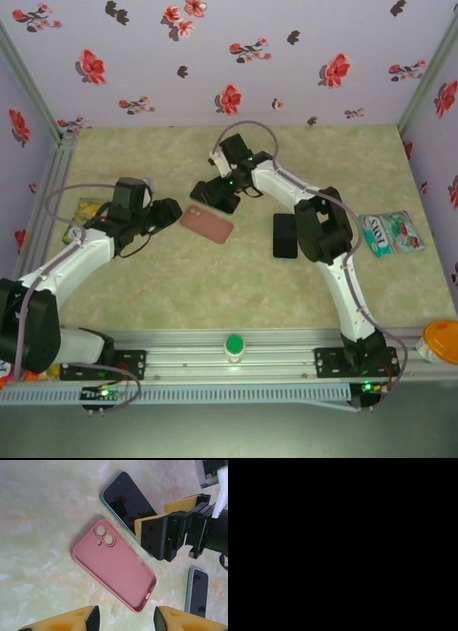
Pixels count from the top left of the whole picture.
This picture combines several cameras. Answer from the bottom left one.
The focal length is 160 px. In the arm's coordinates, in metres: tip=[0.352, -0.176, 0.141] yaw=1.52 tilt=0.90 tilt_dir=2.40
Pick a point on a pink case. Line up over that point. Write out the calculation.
Pink case: at (114, 564)
Going straight down, the gripper lands at: (64, 589)
Error right in the picture ≈ 0.070 m
Error up in the picture ≈ 0.035 m
Picture right, in the arm's axes = (cos(yaw), sin(yaw)) = (cos(1.52), sin(1.52)) = (0.051, 0.999)
Picture up, in the arm's axes = (-sin(yaw), cos(yaw)) = (-0.999, 0.051)
Move = error right × picture right + error up × picture up = 0.070 × (0.051, 0.999) + 0.035 × (-0.999, 0.051) = (-0.031, 0.072) m
New position = tip + move = (0.352, -0.176) + (-0.031, 0.072) = (0.321, -0.104) m
Distance to move = √((-0.031)² + 0.072²) = 0.078 m
Lined up already (within 0.02 m)? 0.078 ≥ 0.02, so no
